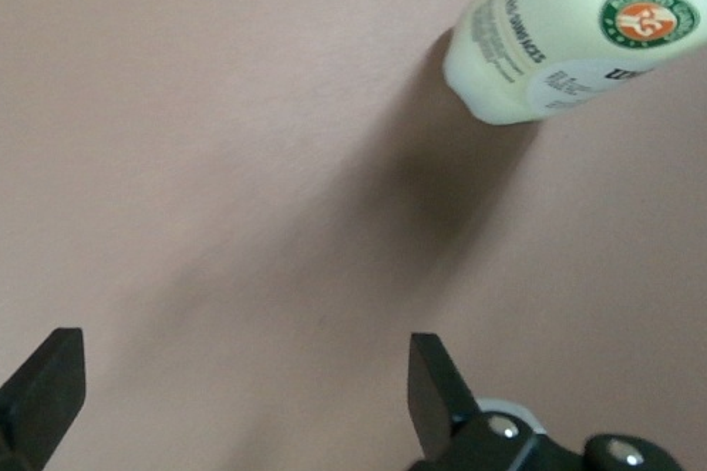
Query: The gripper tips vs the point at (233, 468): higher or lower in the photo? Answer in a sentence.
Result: In the photo, the gripper tips appear higher than the point at (233, 468).
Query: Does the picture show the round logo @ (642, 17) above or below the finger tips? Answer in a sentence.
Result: In the picture, the round logo @ (642, 17) is above the finger tips.
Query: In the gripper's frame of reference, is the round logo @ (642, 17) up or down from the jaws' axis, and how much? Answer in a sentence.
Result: For the arm to point straight at the round logo @ (642, 17), its up/down shift in the gripper's own frame is 10.7 cm up.
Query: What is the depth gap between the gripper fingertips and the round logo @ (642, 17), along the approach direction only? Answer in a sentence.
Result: Looking down the gripper's axis, the fingertips are behind the round logo @ (642, 17) by 3.2 cm.
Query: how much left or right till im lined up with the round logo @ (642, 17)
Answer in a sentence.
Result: The left-right offset of the round logo @ (642, 17) with respect to the end effector is 13.3 cm to the right.
